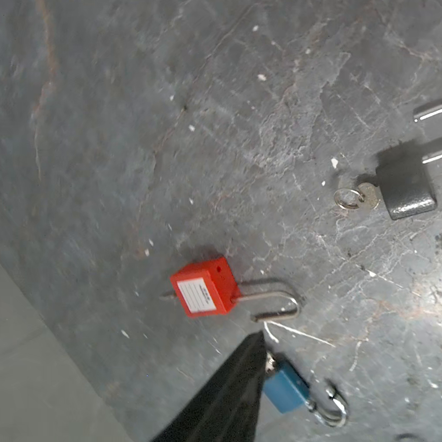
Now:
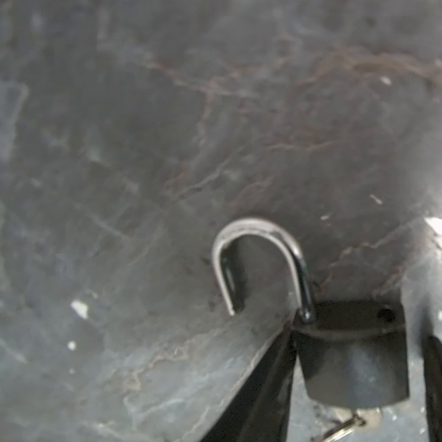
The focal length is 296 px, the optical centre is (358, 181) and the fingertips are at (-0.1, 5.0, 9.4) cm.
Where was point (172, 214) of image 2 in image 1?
[391, 115]
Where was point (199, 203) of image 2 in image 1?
[405, 110]
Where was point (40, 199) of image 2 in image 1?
[337, 104]
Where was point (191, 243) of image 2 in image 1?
[395, 131]
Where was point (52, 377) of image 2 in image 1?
[308, 201]
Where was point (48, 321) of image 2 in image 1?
[318, 168]
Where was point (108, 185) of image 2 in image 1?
[367, 99]
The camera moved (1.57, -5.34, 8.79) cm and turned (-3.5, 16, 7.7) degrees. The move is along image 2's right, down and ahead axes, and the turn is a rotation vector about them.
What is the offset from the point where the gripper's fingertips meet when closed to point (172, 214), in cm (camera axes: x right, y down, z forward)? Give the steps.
Same point in image 1: (391, 115)
Lens distortion: small
Corrected for the turn = (391, 115) rotated by (3.5, -16, -7.7) degrees = (297, 96)
Disparity in x = 297 − 172 = 125 px
Pixels from centre = 297 − 358 = -61 px
Depth = (focal length × move right − pixels from centre × move ahead) / disparity = (296 × 1.57 − (-61) × 8.79) / 125 = (464.72 − (-536.19)) / 125 = 1000.91 / 125 = 8.0 cm
Right of the camera = (x − centre x) × depth / focal length = (172 − 358) × 8.0 / 296 = -5.0 cm
Down from the camera = (y − centre y) × depth / focal length = (214 − 181) × 8.0 / 296 = 0.9 cm
Offset = (right, down, depth) − fingertips = (-5.0, 0.9, 8.0) − (-0.1, 5.0, 9.4) = (-4.9, -4.1, -1.4) cm
Between the fingers? no
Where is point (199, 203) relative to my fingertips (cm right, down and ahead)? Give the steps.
Same point in image 1: (405, 110)
Lens distortion: small, but non-square pixels can throw off triangulation
Depth by eye ≈ 7.8 cm
Right of the camera = (x − centre x) × depth / focal length = (199 − 358) × 7.8 / 296 = -4.2 cm
Down from the camera = (y − centre y) × depth / focal length = (203 − 181) × 7.8 / 296 = 0.6 cm
Offset = (right, down, depth) − fingertips = (-4.2, 0.6, 7.8) − (-0.1, 5.0, 9.4) = (-4.1, -4.4, -1.6) cm
Between the fingers? no
